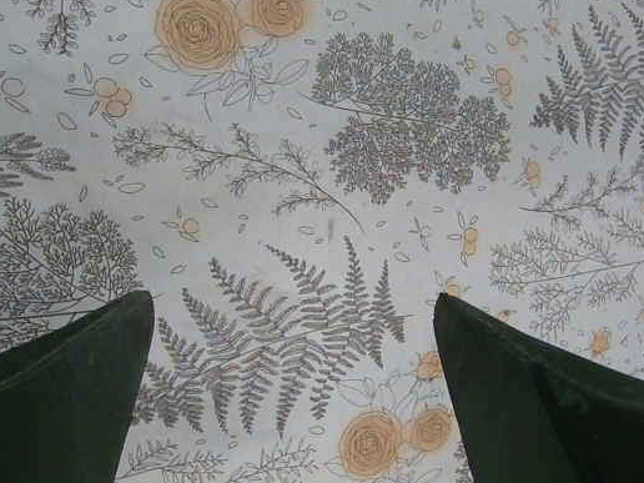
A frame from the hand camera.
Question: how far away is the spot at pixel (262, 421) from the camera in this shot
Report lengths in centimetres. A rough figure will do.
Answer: Somewhere near 25 centimetres.

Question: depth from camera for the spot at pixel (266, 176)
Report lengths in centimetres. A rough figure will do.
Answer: About 24 centimetres from the camera.

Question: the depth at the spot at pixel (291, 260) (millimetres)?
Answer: Maybe 252 millimetres.

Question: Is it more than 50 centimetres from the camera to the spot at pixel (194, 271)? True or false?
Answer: false

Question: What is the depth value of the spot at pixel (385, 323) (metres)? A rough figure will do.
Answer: 0.28 metres, roughly.

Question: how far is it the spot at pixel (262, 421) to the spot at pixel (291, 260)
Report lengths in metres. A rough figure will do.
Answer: 0.09 metres

